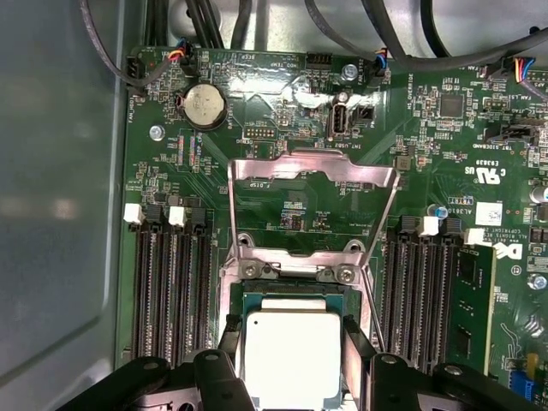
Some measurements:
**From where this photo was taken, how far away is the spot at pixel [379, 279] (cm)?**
17.0 centimeters from the camera.

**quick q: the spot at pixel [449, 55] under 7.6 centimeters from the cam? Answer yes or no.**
no

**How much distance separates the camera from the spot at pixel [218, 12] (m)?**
That's 0.187 meters.

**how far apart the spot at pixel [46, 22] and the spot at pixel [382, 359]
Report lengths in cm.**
Looks like 15.8 centimeters.

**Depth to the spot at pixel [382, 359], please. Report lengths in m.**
Around 0.106 meters.

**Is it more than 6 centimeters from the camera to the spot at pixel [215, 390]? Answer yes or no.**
yes

